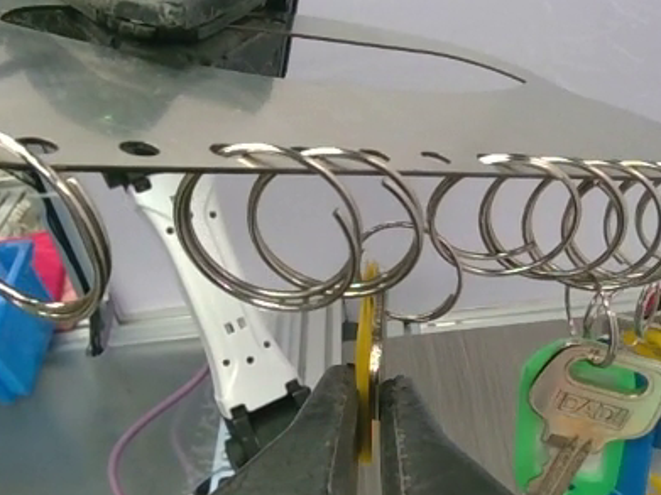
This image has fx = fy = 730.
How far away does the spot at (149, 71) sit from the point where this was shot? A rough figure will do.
11 centimetres
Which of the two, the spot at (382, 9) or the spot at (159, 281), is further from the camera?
the spot at (159, 281)
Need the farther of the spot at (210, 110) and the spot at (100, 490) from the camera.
the spot at (100, 490)
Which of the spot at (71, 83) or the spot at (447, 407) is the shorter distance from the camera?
the spot at (71, 83)
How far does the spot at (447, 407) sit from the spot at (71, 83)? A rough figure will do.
69 centimetres
